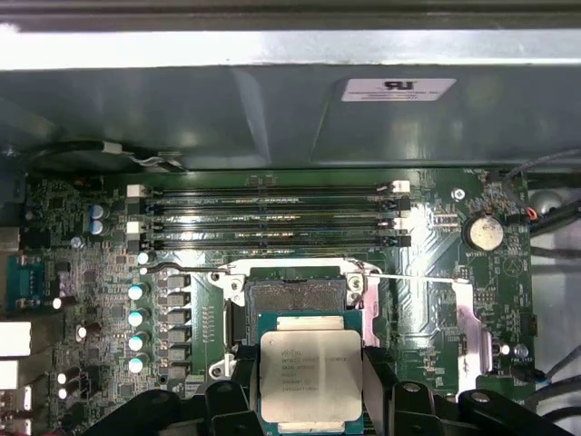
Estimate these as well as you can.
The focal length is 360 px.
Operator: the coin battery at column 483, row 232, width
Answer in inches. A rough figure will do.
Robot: 1 inch
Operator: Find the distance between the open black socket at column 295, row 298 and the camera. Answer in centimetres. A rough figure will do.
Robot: 21 centimetres
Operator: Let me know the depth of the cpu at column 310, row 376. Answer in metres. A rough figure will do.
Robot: 0.15 metres
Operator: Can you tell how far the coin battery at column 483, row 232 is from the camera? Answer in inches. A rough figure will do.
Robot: 8 inches
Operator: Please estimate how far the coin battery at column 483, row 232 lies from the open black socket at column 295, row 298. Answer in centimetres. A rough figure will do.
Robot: 12 centimetres
